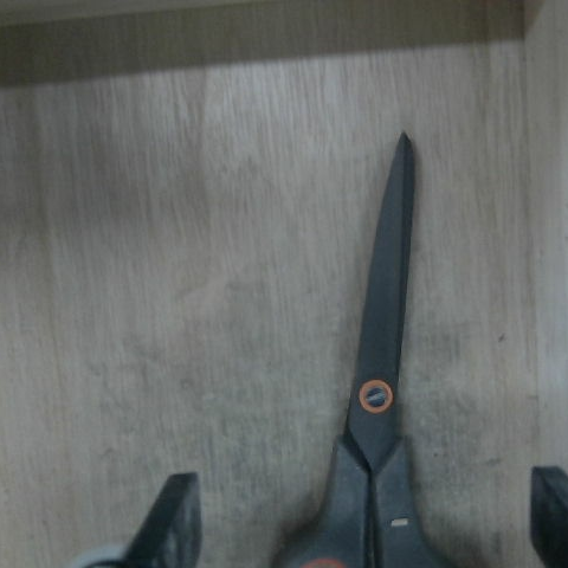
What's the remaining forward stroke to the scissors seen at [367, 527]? 13 mm in the pointing direction.
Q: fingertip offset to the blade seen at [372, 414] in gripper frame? Roughly 4 mm right, 16 mm up and 15 mm forward.
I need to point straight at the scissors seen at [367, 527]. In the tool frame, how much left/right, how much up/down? Aligning the claw with the scissors seen at [367, 527] in gripper coordinates takes 3 mm right and 21 mm down.
